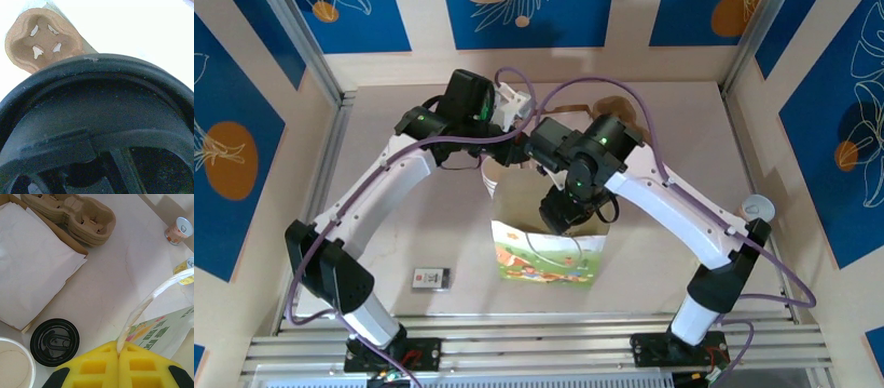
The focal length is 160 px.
Looking through the camera, the lidless cream cup near (5, 364) is about 255 mm away.
The sideways and vertical offset from the gripper's axis to the lidless cream cup near (5, 364) is 183 mm to the left and 146 mm down.
